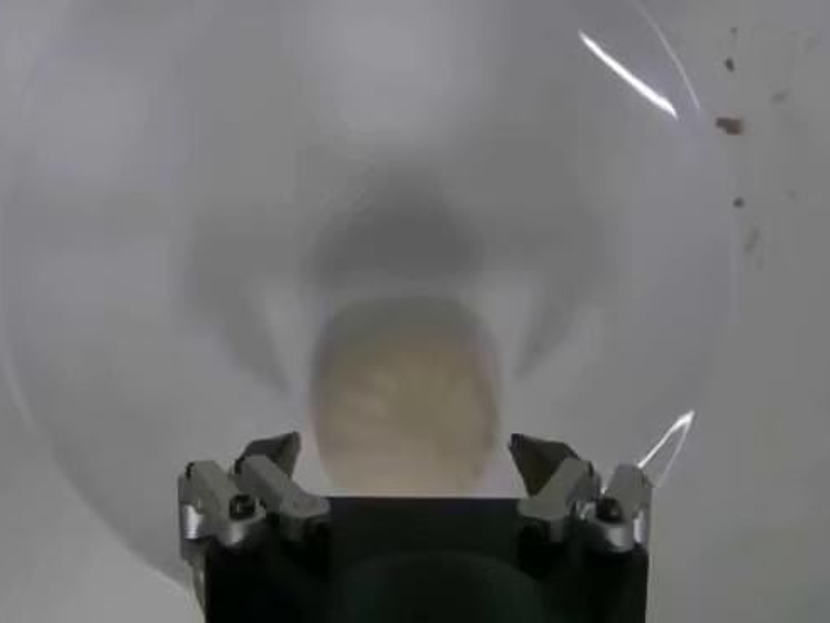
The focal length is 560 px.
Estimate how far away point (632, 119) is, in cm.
25.5
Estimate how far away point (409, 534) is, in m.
0.150
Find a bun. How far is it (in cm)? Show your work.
Pixel: (403, 396)
Opposite edges: (312, 396), (497, 396)
Span in pixels = 497 − 312 = 185 px
Actual span ≈ 8.5 cm
Depth = focal length × actual span / span in pixels = 560 × 8.5 / 185 = 25.7 cm
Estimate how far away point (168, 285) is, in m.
0.247
